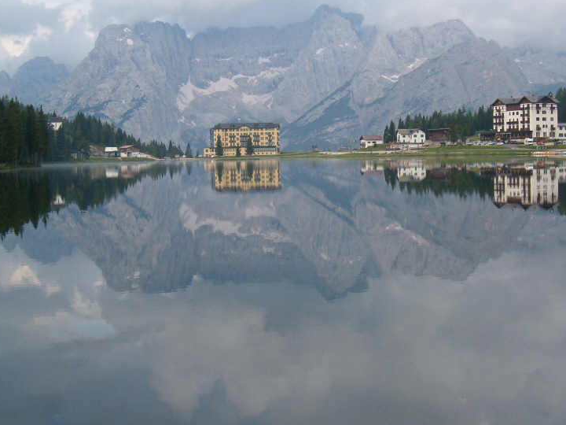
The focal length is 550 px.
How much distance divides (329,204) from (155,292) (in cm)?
2840

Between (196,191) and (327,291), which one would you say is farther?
(196,191)

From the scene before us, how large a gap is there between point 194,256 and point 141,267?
102 inches

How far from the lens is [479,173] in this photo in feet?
246

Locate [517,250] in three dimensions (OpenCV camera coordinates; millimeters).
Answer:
(9769, 1587, 22736)

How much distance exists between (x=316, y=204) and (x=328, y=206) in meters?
2.01

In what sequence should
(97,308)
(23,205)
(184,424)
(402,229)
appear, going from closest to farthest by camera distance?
(184,424) < (97,308) < (402,229) < (23,205)

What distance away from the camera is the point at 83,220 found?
35695mm

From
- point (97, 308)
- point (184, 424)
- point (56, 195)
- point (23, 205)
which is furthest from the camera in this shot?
point (56, 195)

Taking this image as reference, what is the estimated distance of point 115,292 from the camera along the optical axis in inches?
710

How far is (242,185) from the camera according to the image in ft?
231

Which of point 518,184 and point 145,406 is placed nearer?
point 145,406

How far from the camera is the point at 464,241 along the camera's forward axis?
82.8 ft

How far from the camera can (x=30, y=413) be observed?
9.68m

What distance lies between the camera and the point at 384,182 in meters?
66.2

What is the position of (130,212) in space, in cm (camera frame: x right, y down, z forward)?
(-1118, 3, 4032)

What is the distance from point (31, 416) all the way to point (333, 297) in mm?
9157

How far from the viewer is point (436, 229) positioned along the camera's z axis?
95.4 ft

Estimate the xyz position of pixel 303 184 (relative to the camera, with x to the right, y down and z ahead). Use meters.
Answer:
(2.64, -3.54, 69.50)

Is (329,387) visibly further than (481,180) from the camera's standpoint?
No

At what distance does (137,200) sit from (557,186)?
39.3 meters

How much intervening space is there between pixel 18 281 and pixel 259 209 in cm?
2346

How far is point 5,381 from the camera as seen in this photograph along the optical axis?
11000mm
